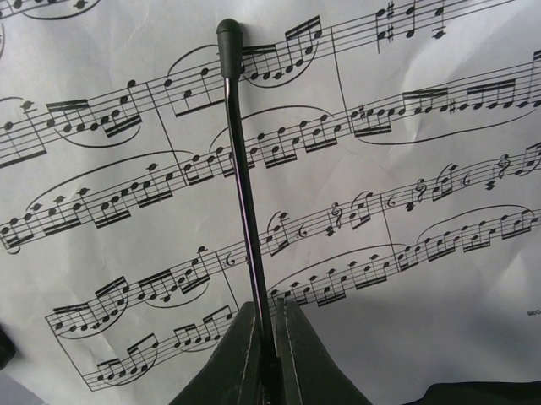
[request] The sheet music — left of the gripper or not?
[reply] No
[request] Which way, up or down in the wrist camera picture, should the jaws move so they point straight at the sheet music?
[reply] up
[request] What distance along the pointing axis separates the jaws from the sheet music (cm)?
[reply] 1.8
